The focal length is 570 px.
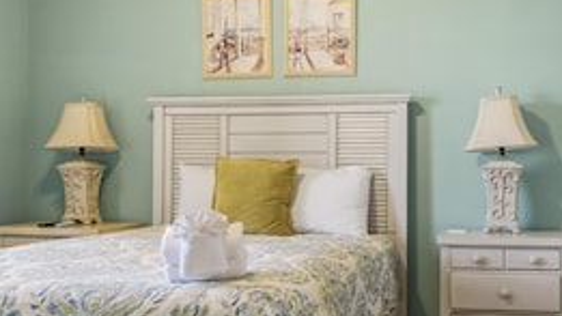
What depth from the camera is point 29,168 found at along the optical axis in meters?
4.16

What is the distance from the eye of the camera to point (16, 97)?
4.10 m

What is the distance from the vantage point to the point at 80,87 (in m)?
4.05

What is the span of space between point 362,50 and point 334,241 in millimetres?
1217

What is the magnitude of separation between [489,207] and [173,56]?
218 cm

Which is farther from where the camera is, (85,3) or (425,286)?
(85,3)

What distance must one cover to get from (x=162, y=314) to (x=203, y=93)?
227 centimetres

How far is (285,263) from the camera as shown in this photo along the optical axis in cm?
212

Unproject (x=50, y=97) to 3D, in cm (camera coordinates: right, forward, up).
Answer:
(-142, 413, 39)

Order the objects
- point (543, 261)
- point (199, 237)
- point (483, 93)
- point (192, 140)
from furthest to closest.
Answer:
point (192, 140), point (483, 93), point (543, 261), point (199, 237)

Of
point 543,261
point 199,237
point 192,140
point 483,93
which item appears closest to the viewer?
point 199,237

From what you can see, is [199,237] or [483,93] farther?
[483,93]

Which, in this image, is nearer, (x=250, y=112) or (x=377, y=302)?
(x=377, y=302)

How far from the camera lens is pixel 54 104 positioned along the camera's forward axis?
4.12 meters

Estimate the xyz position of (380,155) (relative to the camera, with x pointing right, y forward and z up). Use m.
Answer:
(0.58, 3.21, 0.01)

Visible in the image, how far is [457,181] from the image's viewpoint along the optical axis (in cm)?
310

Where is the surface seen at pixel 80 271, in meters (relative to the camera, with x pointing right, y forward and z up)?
(-0.61, 2.01, -0.37)

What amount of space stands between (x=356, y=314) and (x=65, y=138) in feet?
7.29

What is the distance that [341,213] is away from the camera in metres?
3.05

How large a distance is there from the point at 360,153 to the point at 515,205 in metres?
0.92

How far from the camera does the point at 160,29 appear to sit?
3.85 meters

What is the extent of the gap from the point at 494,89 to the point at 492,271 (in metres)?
1.04

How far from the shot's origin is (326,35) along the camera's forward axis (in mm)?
3408
